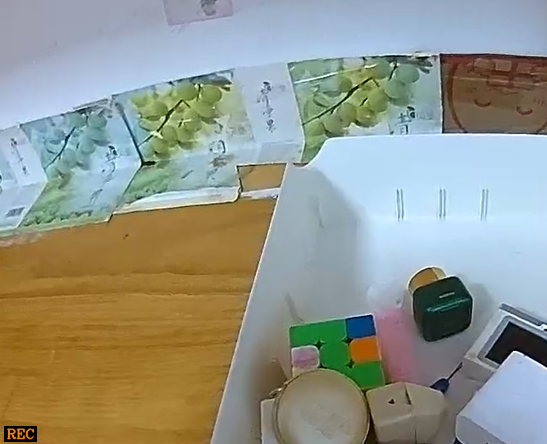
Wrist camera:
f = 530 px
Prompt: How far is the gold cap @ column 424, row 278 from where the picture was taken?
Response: I'd say 36.7 centimeters.

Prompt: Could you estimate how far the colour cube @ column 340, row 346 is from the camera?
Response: It's 31.0 centimeters away.

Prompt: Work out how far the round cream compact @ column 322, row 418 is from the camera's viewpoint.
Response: The round cream compact @ column 322, row 418 sits about 26.1 centimeters away.

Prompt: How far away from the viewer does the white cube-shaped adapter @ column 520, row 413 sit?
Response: 24.0 centimeters.

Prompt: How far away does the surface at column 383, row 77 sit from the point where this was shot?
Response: Roughly 52.8 centimeters.

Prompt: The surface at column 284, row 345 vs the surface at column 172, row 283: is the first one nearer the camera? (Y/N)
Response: Y.

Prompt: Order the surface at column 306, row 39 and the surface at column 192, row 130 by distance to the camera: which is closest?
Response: The surface at column 306, row 39.

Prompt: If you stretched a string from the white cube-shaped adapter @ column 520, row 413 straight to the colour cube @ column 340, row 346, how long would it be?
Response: It's about 11.5 centimeters.

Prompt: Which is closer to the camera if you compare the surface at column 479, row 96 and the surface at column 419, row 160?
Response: The surface at column 419, row 160 is closest.

